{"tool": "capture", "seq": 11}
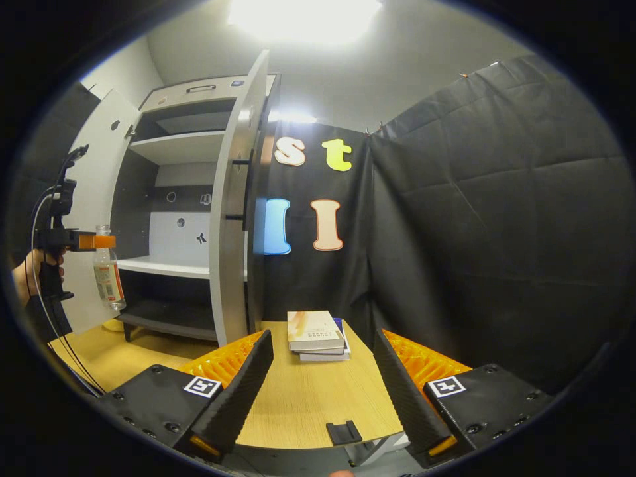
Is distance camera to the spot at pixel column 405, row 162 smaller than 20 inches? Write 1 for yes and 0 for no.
0

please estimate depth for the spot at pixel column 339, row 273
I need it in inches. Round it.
Somewhere near 44 inches.

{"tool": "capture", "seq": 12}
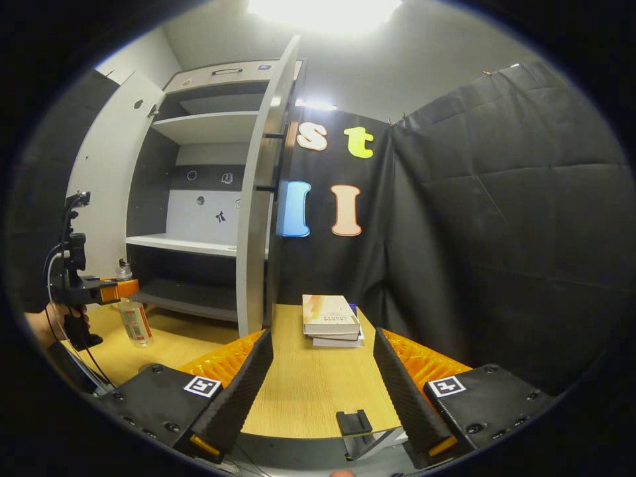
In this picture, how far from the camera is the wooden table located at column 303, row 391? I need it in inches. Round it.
Around 15 inches.

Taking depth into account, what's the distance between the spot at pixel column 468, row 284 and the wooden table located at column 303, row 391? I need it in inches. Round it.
Estimated: 28 inches.

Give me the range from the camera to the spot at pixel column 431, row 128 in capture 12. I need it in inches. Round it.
Approximately 33 inches.

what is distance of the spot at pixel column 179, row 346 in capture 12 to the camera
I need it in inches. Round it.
It's about 18 inches away.

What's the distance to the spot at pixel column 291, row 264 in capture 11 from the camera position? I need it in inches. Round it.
It's roughly 40 inches from the lens.

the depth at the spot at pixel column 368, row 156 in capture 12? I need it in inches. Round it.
Its depth is about 46 inches.

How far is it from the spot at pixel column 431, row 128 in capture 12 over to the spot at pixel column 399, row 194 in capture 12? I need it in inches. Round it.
Close to 19 inches.

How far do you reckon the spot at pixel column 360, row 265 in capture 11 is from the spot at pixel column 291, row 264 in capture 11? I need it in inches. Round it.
Around 15 inches.

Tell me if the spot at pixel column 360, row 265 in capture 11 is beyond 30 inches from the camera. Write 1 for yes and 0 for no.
1

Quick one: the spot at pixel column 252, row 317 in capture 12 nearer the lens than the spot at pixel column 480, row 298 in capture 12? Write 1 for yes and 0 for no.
1

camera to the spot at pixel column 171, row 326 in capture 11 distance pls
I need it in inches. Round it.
Maybe 19 inches.

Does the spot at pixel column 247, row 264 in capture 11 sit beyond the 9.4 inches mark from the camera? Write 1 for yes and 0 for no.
1

